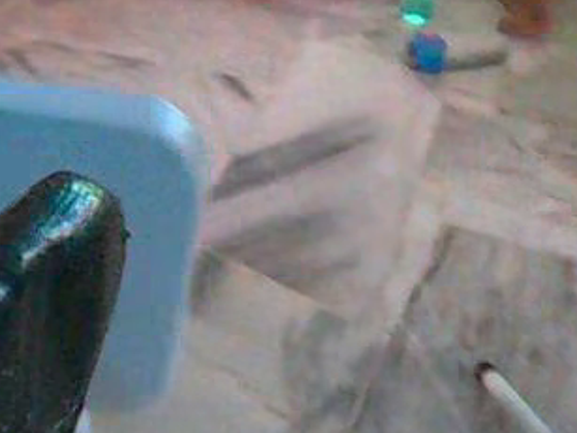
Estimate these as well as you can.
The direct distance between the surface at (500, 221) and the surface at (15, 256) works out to 1185 millimetres.
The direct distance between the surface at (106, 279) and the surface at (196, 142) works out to 241 millimetres.
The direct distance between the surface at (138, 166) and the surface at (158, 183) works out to 12 millimetres.
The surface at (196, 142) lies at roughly 333 millimetres from the camera.
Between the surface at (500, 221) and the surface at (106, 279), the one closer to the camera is the surface at (106, 279).
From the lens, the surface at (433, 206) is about 1217 millimetres away.
